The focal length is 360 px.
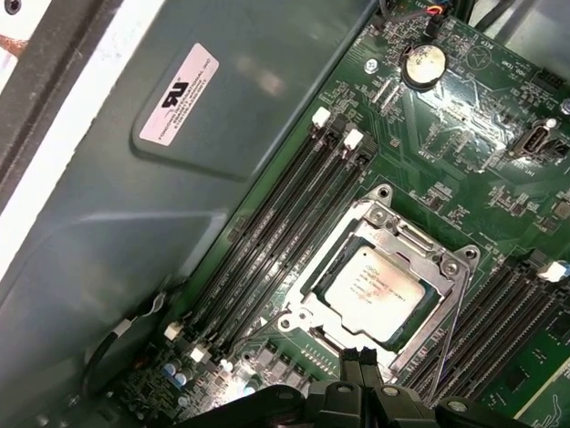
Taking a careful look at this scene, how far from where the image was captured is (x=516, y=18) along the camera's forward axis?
0.20m

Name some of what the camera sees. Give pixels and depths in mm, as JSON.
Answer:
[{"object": "socket", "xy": [316, 281], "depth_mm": 202}, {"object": "chip", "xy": [371, 285], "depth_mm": 192}, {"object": "green board", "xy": [450, 151], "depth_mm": 191}, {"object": "metal cover", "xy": [395, 234], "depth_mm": 192}, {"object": "coin battery", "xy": [425, 62], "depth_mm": 188}, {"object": "grey case wall", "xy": [131, 224], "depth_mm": 126}]

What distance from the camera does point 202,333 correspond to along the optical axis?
0.700 ft

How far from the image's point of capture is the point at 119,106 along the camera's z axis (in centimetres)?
8.4

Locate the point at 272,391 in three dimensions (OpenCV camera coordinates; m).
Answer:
(-0.004, 0.051, 0.102)

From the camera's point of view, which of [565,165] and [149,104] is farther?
[565,165]

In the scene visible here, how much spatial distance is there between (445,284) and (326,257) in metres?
0.06

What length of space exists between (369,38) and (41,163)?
0.595 ft

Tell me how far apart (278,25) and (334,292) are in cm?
13.3

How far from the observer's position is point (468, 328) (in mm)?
187

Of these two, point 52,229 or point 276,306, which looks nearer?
point 52,229

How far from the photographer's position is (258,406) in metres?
0.10

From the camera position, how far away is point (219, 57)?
10.7 cm

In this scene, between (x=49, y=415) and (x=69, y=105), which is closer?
(x=69, y=105)

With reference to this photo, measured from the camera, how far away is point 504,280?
0.596 ft

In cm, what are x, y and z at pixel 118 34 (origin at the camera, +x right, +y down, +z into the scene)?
(-2.9, -3.2, 6.3)

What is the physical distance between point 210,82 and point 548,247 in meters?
0.18

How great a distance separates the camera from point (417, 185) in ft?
0.64
